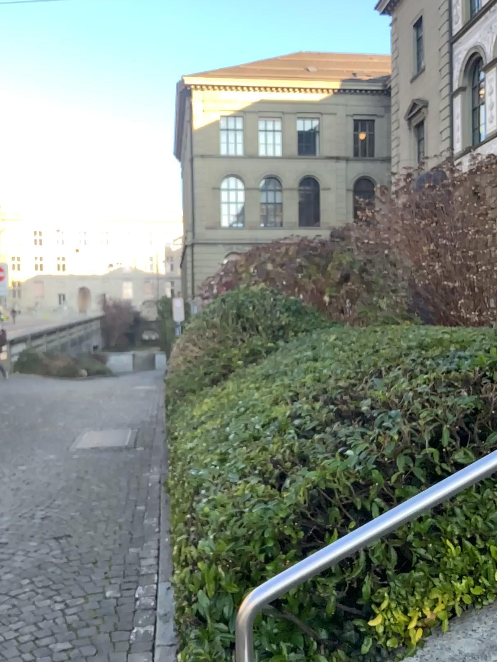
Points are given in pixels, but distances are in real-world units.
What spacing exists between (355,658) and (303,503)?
61 centimetres

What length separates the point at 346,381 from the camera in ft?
12.3

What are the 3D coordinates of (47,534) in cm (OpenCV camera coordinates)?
(-152, 154, 493)

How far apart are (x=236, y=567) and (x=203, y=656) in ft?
1.37

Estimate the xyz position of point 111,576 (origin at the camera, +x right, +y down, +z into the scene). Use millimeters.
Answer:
(-886, 1591, 4220)

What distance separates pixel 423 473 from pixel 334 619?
651mm

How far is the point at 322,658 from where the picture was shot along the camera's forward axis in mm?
2385

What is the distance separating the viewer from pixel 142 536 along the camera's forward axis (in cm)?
493

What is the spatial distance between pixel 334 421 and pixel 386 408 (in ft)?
0.94

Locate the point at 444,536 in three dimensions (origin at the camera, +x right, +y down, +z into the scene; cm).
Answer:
(73, 77, 244)

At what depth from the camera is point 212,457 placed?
11.8 feet

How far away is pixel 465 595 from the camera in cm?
244

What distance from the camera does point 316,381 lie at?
4.07m

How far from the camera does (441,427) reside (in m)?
2.57

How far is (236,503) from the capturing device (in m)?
2.68

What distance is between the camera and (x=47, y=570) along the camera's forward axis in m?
4.28
